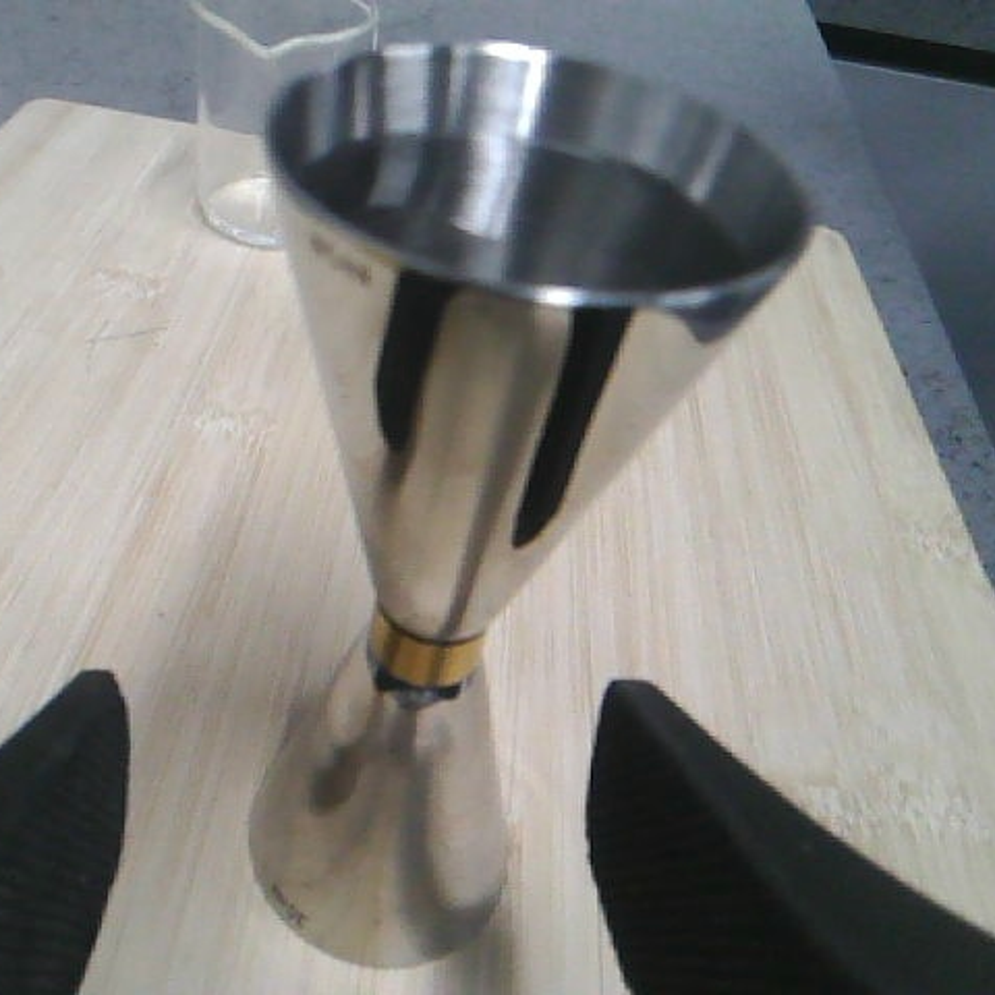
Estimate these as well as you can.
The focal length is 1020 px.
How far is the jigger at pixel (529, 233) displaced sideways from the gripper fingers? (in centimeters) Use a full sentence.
For the fingers to line up with the jigger at pixel (529, 233), the hand should shift 1.7 centimeters right.
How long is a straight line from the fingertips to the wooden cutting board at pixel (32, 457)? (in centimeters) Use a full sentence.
The straight-line distance between the gripper tips and the wooden cutting board at pixel (32, 457) is 13.1 centimeters.
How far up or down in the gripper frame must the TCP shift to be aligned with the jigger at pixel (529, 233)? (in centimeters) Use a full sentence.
The end-effector-frame vertical offset from the gripper line to the jigger at pixel (529, 233) comes out to 5.7 centimeters up.
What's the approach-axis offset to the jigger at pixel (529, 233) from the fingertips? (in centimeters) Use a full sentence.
In the pointing direction, the distance still to close between the jaws and the jigger at pixel (529, 233) is 0.5 centimeters.
